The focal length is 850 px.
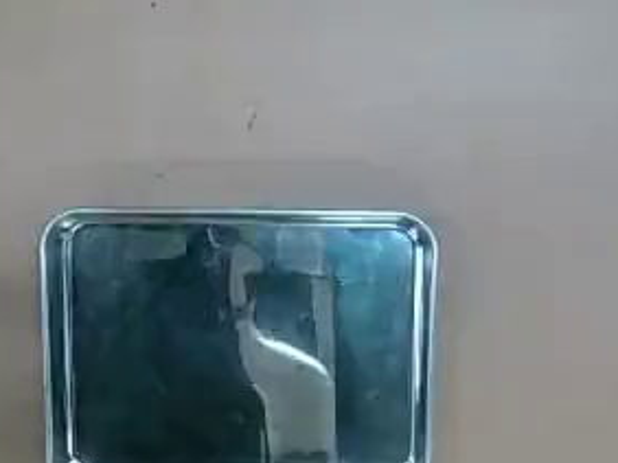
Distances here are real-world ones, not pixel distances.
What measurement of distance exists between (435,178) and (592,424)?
21.0cm

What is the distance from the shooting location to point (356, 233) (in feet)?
1.891

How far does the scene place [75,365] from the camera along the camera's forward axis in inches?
23.12

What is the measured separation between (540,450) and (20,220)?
1.304 feet

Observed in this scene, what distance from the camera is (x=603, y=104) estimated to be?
22.51 inches

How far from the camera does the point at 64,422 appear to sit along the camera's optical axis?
23.27 inches

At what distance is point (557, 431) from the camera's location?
0.596 metres

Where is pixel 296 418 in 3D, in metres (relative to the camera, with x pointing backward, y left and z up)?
(-0.592, 0.008, -0.131)

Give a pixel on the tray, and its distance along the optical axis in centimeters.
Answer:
(239,352), 58.7 centimeters

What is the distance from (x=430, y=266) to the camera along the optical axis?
22.80 inches

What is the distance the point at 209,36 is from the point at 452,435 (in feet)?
1.059

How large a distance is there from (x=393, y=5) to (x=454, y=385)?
263 mm

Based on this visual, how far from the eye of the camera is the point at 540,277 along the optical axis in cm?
58.5

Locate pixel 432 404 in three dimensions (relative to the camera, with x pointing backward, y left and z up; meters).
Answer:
(-0.593, -0.088, -0.122)

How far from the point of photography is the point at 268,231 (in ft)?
1.893
